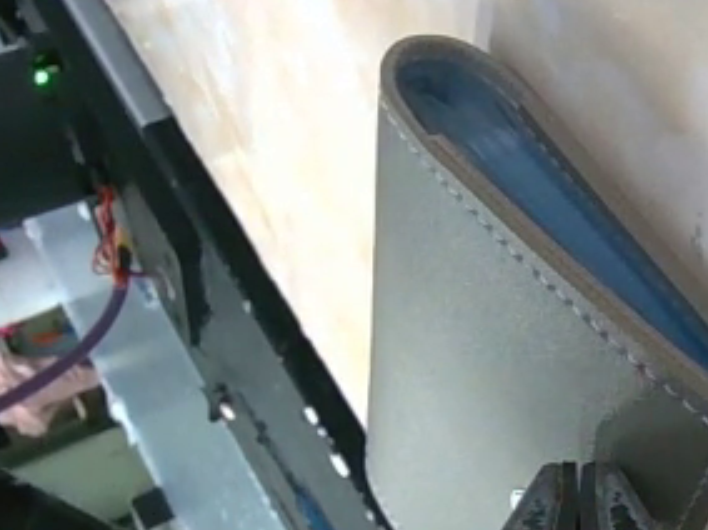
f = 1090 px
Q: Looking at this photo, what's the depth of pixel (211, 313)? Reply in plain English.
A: From the viewpoint of this photo, pixel (211, 313) is 16.8 in away.
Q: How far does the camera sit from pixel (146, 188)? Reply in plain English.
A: From where the picture was taken, pixel (146, 188) is about 16.3 in away.
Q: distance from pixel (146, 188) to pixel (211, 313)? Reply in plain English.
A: The segment joining pixel (146, 188) and pixel (211, 313) has a length of 2.0 in.
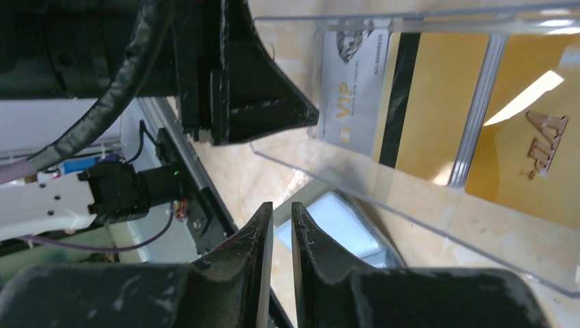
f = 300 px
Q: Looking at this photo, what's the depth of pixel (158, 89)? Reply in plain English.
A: From the viewpoint of this photo, pixel (158, 89) is 6.6 in away.
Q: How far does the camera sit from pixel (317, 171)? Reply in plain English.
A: From where the picture was taken, pixel (317, 171) is about 10.7 in away.
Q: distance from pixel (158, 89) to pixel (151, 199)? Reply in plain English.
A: The segment joining pixel (158, 89) and pixel (151, 199) has a length of 13.3 in.
